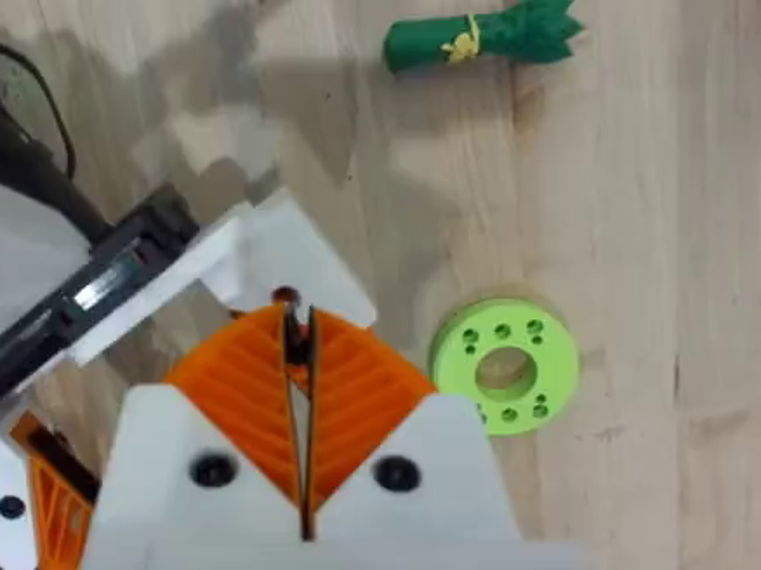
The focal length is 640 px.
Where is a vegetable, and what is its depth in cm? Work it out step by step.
Location: (482, 35)
Edges: (385, 40), (583, 29)
Apparent span = √((583 - 385)² + (40 - 29)²) = 198 px
Real span ≈ 10.1 cm
Depth = focal length × real span / apparent span = 640 × 10.1 / 198 = 32.6 cm
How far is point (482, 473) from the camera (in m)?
0.136
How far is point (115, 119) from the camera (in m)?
0.367
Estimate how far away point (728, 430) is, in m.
0.419
